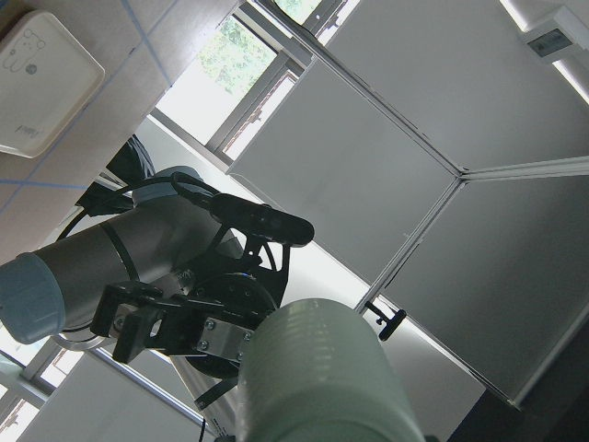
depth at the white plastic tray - 69 centimetres
